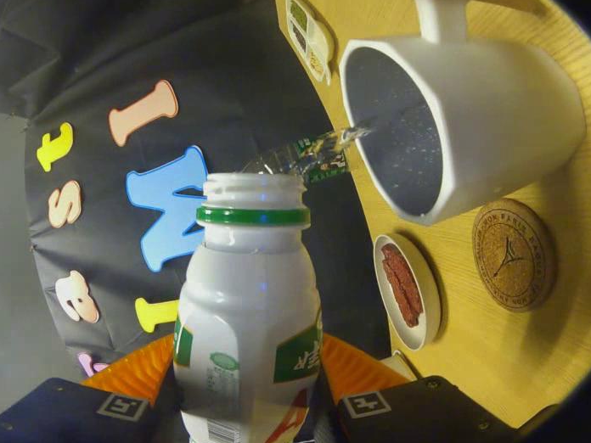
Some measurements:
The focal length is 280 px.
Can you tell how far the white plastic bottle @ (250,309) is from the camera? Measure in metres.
about 0.083 m
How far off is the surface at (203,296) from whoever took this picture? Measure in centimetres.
about 8.5 cm
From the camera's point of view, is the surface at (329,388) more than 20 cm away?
no
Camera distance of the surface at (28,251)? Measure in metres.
about 0.804 m
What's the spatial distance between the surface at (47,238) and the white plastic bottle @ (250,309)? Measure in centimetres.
about 122.5 cm
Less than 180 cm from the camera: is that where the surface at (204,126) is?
yes
